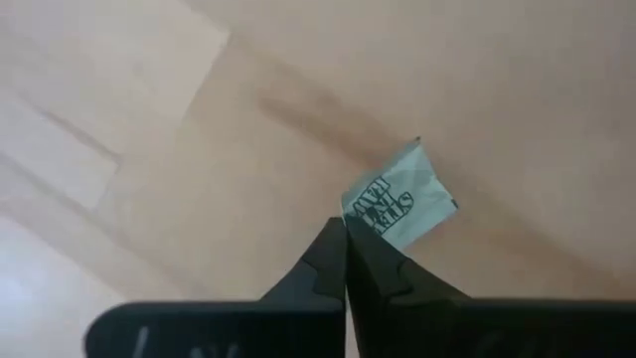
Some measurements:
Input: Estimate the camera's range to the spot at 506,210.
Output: Roughly 125 millimetres from the viewpoint.
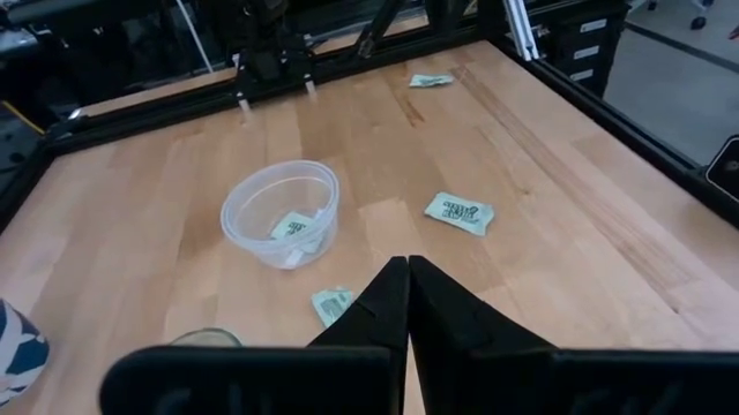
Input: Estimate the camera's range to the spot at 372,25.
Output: Roughly 565 millimetres from the viewpoint.
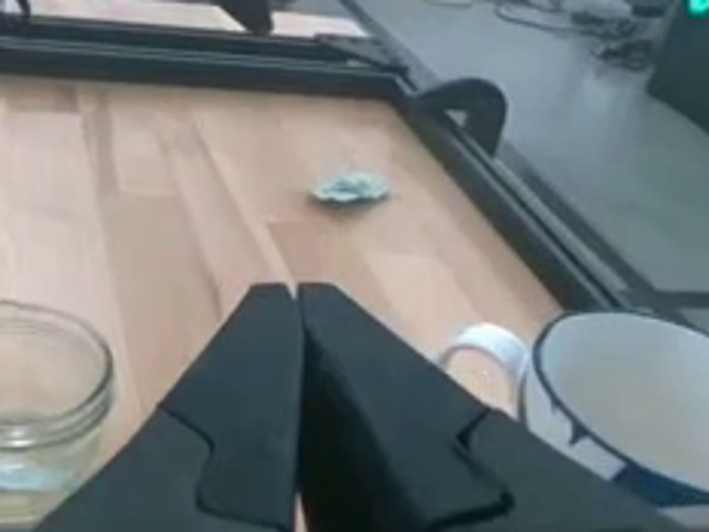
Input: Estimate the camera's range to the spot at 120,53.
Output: Roughly 703 millimetres from the viewpoint.
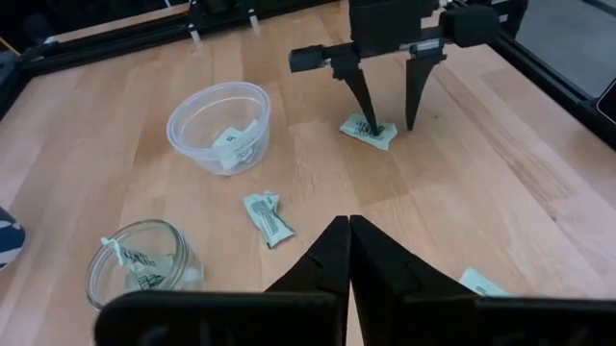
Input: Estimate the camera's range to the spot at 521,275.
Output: Roughly 220 millimetres from the viewpoint.
